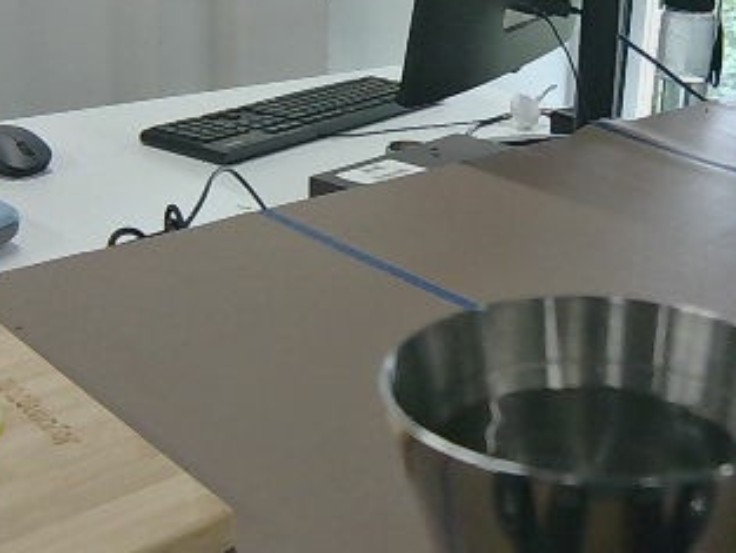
Could you check which is nearer to the camera, the spot at pixel [678, 349] or the spot at pixel [130, 114]?
spot at pixel [678, 349]
What's the camera depth reading for the spot at pixel [476, 132] in cm? Round it. Digits only.
141
Which one is closer to the lens, the spot at pixel [217, 121] or the spot at pixel [205, 20], in this image?
spot at pixel [217, 121]
Please report the distance between the lens and the spot at pixel [12, 276]. Use cm. Round it. Digits only.
69
Tell me the distance between the spot at pixel [551, 147] and the spot at pixel [217, 121]. Use cm. Round it. Digits only.
51
Judge whether the spot at pixel [551, 147] lies more than 40 centimetres away from the camera. Answer yes or no.
Yes.
What is the Euclidean distance between the spot at pixel [130, 114] and the spot at pixel [678, 349] in cm? Round it. Digits only.
134
